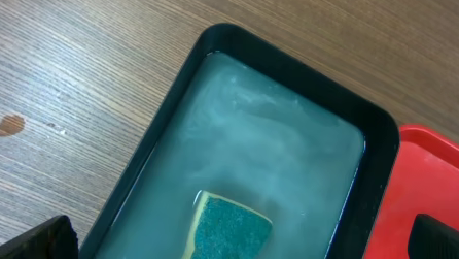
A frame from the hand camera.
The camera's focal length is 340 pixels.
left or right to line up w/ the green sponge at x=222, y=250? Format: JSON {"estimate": "left"}
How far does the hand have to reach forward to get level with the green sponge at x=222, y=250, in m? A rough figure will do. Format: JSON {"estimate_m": 0.10}
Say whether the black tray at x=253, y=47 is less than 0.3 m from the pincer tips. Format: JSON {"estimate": true}
